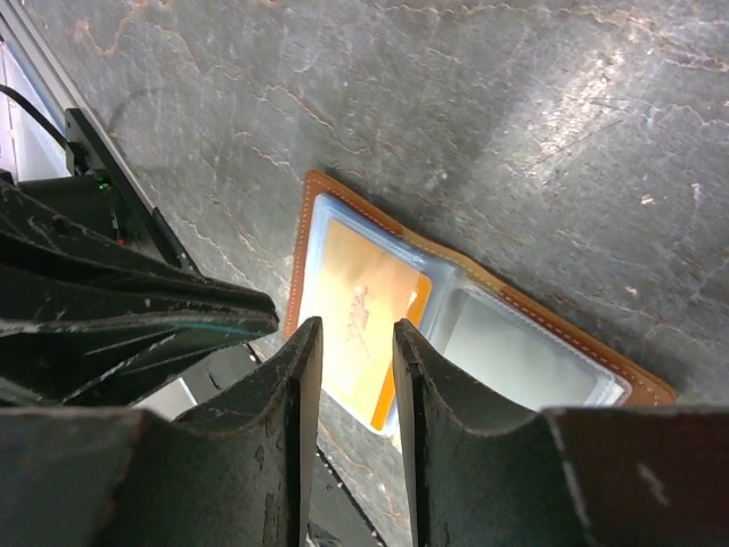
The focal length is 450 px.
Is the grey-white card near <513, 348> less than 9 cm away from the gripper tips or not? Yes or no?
Yes
